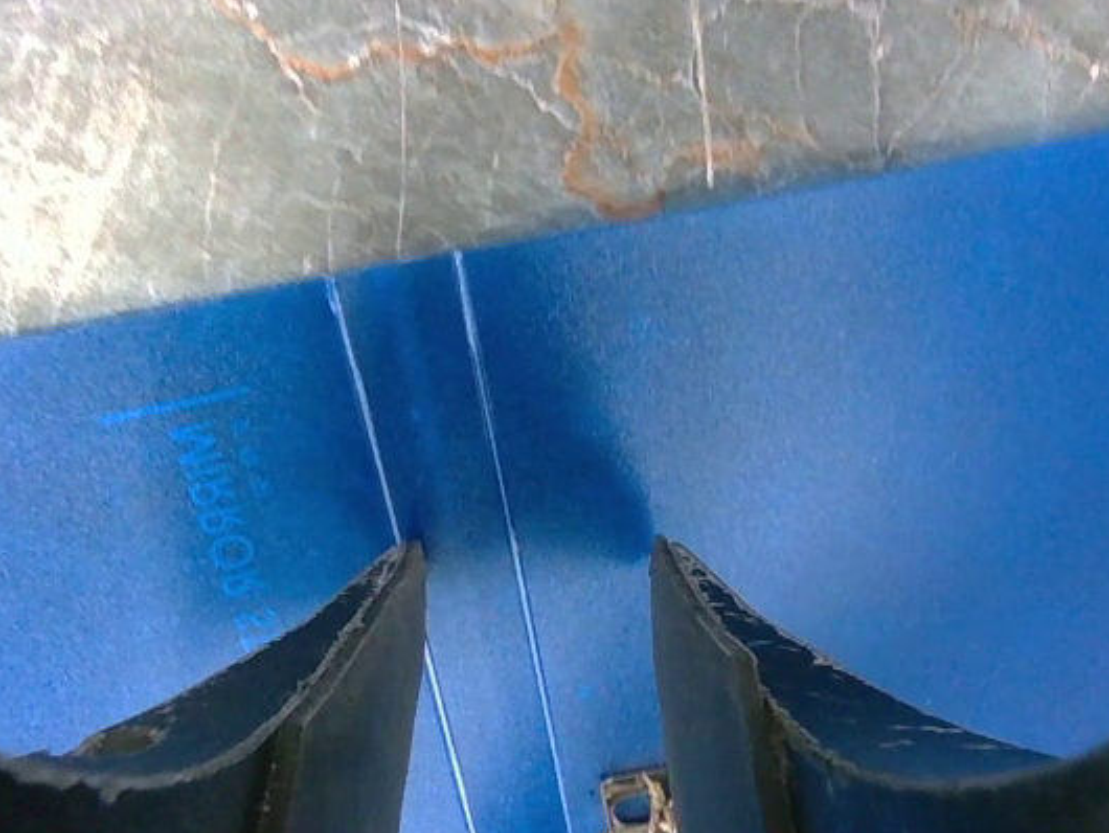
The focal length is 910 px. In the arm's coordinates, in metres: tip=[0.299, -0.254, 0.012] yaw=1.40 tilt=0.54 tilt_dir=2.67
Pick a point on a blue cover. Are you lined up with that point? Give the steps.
Blue cover: at (997, 394)
Going straight down, the gripper lands at: (528, 550)
Offset right in the picture: about 0.083 m
Offset up in the picture: about 0.023 m
Picture right, in the arm's axes = (cos(yaw), sin(yaw)) = (cos(1.40), sin(1.40)) = (0.170, 0.985)
Picture up, in the arm's axes = (-sin(yaw), cos(yaw)) = (-0.985, 0.170)
Move = offset right * picture right + offset up * picture up = 0.083 * (0.170, 0.985) + 0.023 * (-0.985, 0.170) = (-0.009, 0.086) m
Goal = tip + move = (0.299, -0.254) + (-0.009, 0.086) = (0.290, -0.168) m
Distance to move = sqrt((-0.009)^2 + 0.086^2) = 0.086 m
Lined up (within 0.02 m)? 0.086 >= 0.02, so no
